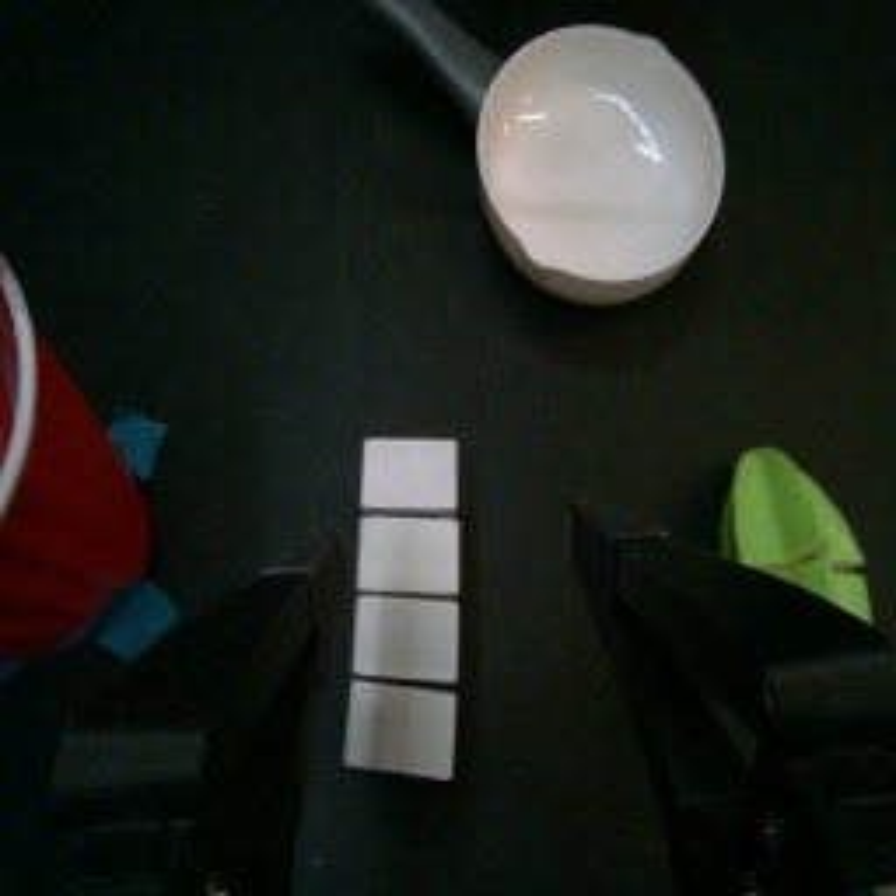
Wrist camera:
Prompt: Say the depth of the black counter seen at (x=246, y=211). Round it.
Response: Somewhere near 27 cm.

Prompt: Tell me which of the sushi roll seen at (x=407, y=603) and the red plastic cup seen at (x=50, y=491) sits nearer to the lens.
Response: Should be the red plastic cup.

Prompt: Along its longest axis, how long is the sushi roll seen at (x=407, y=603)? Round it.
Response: Maybe 4 cm.

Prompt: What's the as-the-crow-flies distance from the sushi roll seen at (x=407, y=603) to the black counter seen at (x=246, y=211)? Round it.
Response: It comes to 17 cm.

